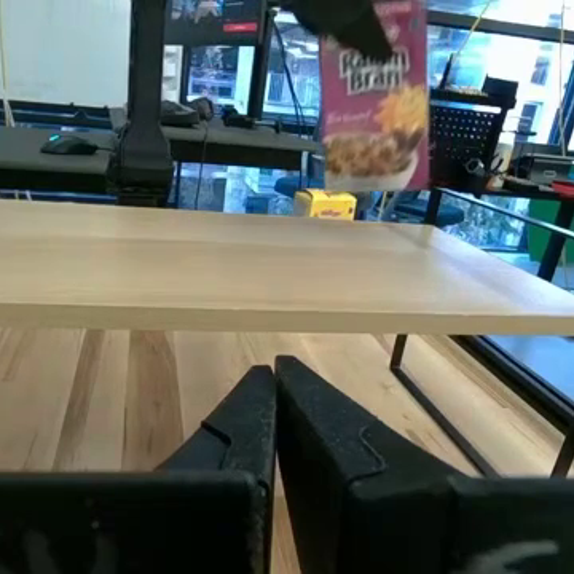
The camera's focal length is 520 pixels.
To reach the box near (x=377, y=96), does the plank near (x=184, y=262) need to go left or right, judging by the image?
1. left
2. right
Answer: 2.
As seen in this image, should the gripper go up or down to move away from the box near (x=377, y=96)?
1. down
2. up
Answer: 1.
